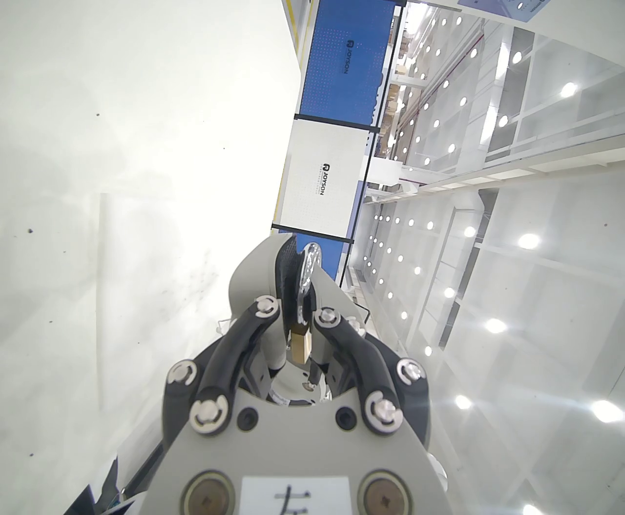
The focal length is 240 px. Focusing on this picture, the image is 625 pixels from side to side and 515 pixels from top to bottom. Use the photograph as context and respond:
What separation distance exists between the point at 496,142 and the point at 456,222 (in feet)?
9.084

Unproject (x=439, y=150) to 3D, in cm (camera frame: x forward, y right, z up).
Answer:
(881.6, 523.2, 413.4)

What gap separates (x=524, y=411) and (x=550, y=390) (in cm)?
82.7

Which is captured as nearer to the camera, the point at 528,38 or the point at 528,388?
the point at 528,388

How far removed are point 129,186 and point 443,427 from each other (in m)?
9.667

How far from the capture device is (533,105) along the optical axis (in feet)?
19.324

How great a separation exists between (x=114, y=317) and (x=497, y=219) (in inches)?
358.33

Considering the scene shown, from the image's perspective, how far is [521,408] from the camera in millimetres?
5066

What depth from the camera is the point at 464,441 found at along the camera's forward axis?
617.7cm

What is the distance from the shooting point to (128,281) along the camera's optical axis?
0.665 feet

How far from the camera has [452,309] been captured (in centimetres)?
787.1

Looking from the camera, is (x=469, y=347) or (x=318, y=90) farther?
(x=469, y=347)

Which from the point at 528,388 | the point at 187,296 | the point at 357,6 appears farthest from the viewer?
the point at 528,388

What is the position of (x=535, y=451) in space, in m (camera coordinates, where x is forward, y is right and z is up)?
(4.517, 5.140, -4.303)

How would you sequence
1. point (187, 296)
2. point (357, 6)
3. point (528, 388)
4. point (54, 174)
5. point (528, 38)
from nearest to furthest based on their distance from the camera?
point (54, 174)
point (187, 296)
point (357, 6)
point (528, 388)
point (528, 38)

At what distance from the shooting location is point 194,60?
204 mm

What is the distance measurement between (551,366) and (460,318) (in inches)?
107.26

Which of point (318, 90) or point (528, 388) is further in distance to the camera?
point (528, 388)

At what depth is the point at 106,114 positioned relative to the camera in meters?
0.142

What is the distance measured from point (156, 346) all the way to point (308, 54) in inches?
134.71

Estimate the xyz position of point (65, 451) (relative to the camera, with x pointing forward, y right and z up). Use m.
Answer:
(0.168, -0.196, -0.160)

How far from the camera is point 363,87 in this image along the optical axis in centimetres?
261.2

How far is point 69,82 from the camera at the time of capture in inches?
4.47
